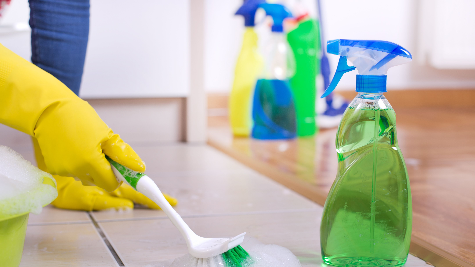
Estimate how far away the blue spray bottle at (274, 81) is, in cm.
246.9
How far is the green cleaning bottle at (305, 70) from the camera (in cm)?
257.8
